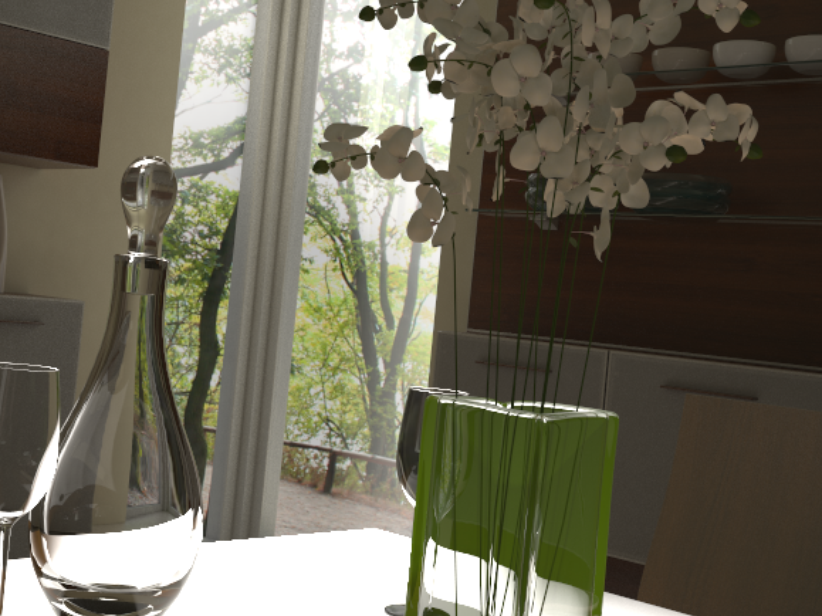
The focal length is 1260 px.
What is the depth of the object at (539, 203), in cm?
387.7
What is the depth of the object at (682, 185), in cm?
362.3
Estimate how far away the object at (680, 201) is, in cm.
362.2
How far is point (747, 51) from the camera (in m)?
3.486
